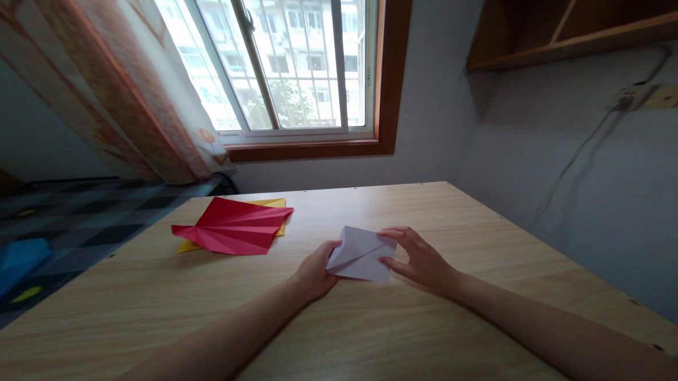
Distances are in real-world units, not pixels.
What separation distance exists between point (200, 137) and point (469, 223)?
3.872 ft

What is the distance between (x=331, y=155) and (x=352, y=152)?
12.9cm

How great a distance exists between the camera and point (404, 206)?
52.4cm

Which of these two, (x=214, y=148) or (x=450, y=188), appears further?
(x=214, y=148)

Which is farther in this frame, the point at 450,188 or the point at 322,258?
the point at 450,188

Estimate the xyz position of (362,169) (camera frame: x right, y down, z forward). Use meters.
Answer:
(0.163, -0.187, 1.237)

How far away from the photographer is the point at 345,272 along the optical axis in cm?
29.9

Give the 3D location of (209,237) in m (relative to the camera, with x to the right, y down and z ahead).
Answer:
(-0.277, 0.138, 0.431)

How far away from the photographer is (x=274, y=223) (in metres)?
0.475

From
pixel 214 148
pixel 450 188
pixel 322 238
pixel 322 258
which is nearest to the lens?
pixel 322 258

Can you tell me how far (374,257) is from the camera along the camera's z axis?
0.999ft

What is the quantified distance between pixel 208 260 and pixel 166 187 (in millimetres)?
835

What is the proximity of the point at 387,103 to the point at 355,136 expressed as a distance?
27.8cm

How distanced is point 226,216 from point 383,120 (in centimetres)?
94.4

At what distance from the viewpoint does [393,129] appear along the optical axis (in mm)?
1041

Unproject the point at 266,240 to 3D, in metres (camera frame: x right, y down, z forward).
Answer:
(-0.154, 0.146, 0.415)

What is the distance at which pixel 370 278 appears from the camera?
0.979ft

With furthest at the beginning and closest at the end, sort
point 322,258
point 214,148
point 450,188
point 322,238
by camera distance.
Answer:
point 214,148 > point 450,188 > point 322,238 > point 322,258

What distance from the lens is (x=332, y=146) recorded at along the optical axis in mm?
1137

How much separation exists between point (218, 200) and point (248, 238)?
0.625 feet

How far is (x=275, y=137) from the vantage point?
108.3 cm

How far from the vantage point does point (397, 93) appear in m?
0.927
